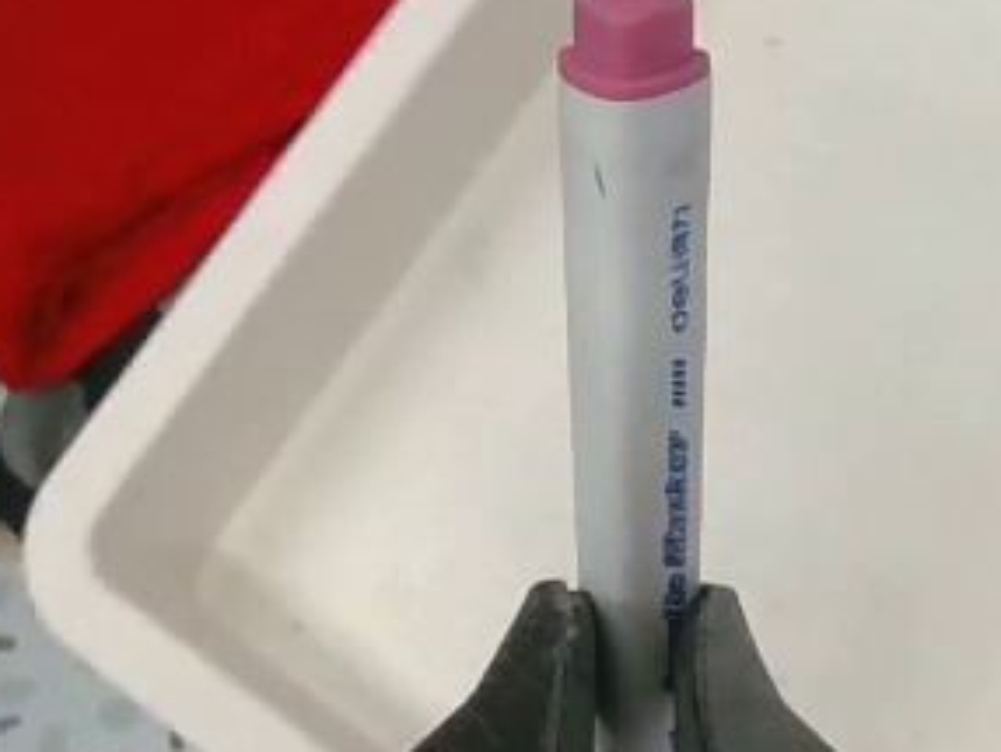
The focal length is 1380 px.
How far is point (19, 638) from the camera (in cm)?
58.3
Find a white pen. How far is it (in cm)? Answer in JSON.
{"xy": [635, 71], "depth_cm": 10.4}
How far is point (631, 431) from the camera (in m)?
0.120
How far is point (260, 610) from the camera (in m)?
0.291
